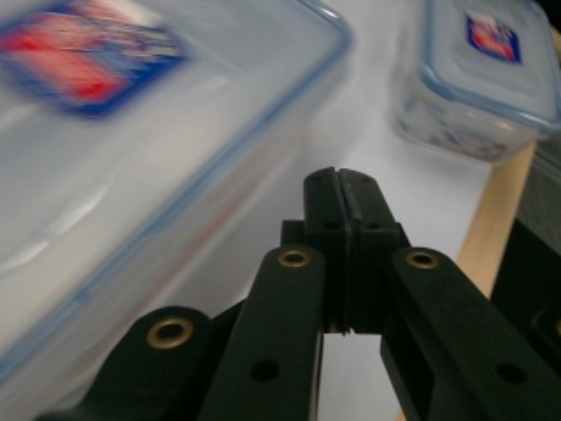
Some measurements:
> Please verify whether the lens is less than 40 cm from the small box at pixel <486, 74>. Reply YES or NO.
YES
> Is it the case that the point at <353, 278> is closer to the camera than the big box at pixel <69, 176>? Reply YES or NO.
YES
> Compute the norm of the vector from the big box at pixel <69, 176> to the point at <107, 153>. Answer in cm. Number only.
2.0
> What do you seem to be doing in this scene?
Handling plastic storage containers
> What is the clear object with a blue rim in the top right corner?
A lidded plastic container
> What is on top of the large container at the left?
A red and blue label
